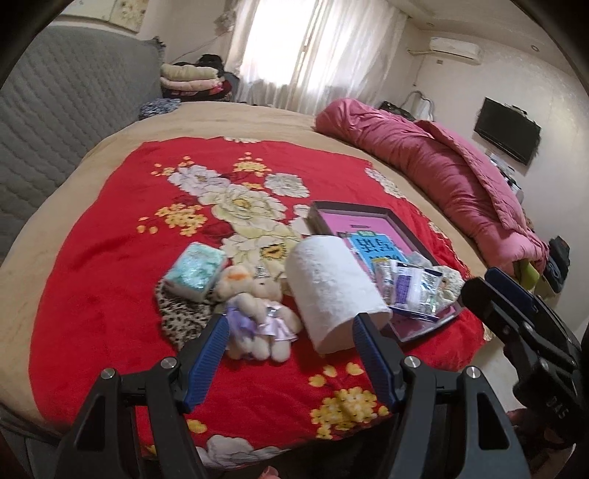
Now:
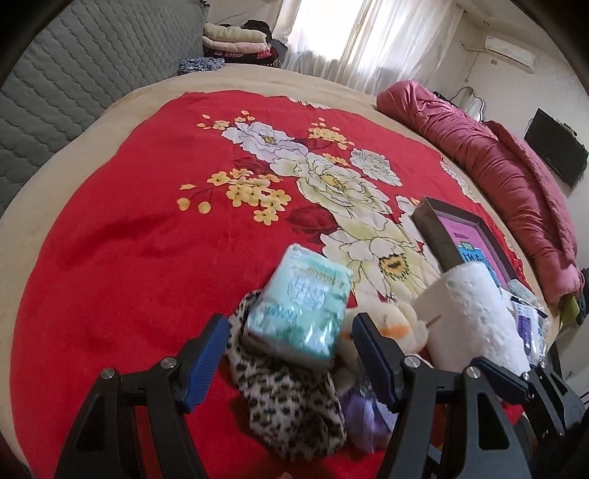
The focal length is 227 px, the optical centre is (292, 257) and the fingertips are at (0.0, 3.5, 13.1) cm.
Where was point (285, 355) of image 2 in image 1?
[179, 289]
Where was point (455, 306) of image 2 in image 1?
[297, 266]
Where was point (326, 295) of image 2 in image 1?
[202, 262]
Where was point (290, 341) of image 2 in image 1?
[180, 282]
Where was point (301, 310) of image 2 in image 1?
[186, 268]
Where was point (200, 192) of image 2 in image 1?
[150, 221]
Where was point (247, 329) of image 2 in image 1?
[163, 280]
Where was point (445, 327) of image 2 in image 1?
[294, 279]
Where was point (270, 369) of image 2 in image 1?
[177, 302]
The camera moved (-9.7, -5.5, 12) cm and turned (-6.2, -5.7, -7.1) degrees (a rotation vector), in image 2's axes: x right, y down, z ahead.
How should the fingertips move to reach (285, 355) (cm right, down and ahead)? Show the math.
In image 1: (179, 289)
Lens distortion: small
With the camera's turn undone = (179, 289) rotated by (6.2, 5.7, 7.1) degrees = (205, 251)
Shift in y = 251 - 355 = -104 px
Pixels from centre = 251 - 257 = -6 px
Depth = (focal length * move down - pixels from centre * move ahead) / shift = (227 * (-5.5) - (-6) * 12) / (-104) = (-1248.5 - (-72)) / (-104) = -1176.5 / (-104) = 11.3 cm
Right of the camera ≈ -0.4 cm
Down from the camera ≈ 5.2 cm
Offset = (right, down, depth) - fingertips = (-0.4, 5.2, 11.3) - (0.0, 3.5, 13.1) = (-0.4, 1.7, -1.8) cm
Between the fingers? maybe
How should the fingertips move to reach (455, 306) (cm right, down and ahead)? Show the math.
In image 1: (297, 266)
Lens distortion: too large to triangulate
Depth ≈ 14.4 cm
Right of the camera ≈ 13.1 cm
Down from the camera ≈ 3.9 cm
Offset = (right, down, depth) - fingertips = (13.1, 3.9, 14.4) - (0.0, 3.5, 13.1) = (13.1, 0.4, 1.3) cm
Between the fingers? no
